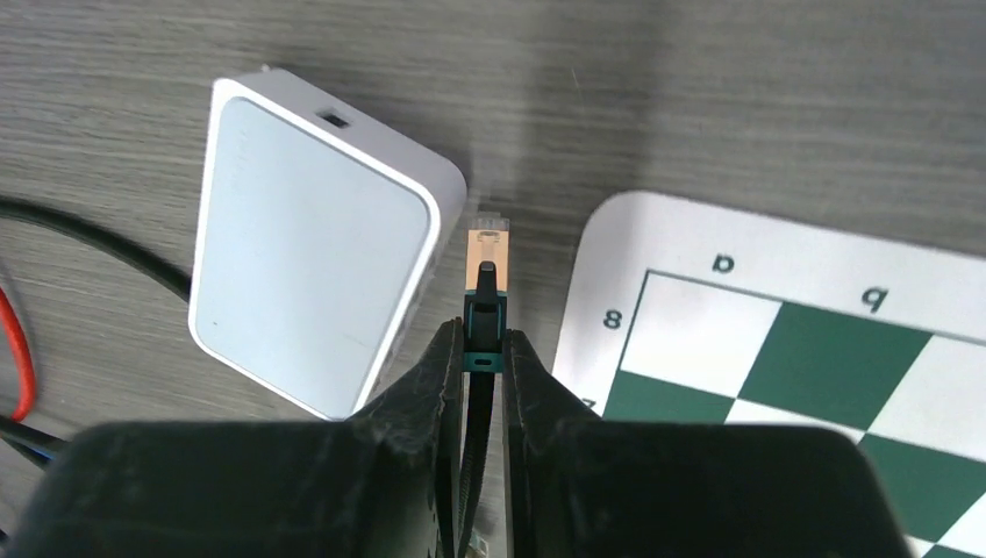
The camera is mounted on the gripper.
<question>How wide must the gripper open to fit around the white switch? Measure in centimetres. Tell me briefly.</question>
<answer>Looks like 7.2 centimetres.</answer>
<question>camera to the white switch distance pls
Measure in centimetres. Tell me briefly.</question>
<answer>14.7 centimetres from the camera.</answer>
